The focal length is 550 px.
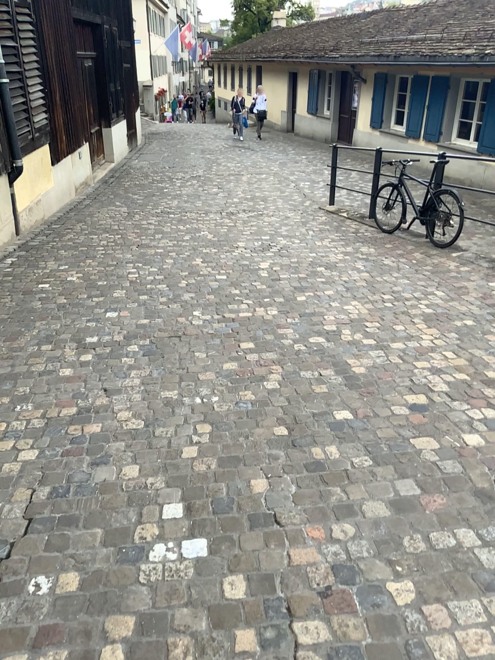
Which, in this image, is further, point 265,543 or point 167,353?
point 167,353

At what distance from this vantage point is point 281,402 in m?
2.93

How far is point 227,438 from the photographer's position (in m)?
2.60

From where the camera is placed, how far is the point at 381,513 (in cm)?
206

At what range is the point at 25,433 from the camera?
268cm

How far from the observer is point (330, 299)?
4422 millimetres

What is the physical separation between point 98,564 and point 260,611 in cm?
58

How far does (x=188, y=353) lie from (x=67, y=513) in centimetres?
157

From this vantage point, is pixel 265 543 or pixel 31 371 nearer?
pixel 265 543

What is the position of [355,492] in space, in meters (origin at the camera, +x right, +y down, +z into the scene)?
(0.44, 0.68, 2.19)

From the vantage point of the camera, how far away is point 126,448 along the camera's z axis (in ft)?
8.30

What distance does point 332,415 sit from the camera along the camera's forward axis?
2.79m

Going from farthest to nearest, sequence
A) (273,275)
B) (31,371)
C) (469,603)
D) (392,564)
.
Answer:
(273,275) > (31,371) > (392,564) > (469,603)

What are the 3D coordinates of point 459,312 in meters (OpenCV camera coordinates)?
(1.60, -0.08, 4.13)

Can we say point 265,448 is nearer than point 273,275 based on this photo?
Yes

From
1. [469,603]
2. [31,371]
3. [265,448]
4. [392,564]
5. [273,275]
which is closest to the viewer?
[469,603]

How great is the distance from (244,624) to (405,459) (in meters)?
1.08

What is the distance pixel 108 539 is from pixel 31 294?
3239 millimetres

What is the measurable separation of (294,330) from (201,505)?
192cm

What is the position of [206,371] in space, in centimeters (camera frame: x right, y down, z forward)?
(-24, 29, 331)

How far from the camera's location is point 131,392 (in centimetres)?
307

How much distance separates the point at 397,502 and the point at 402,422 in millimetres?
631

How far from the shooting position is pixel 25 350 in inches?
142
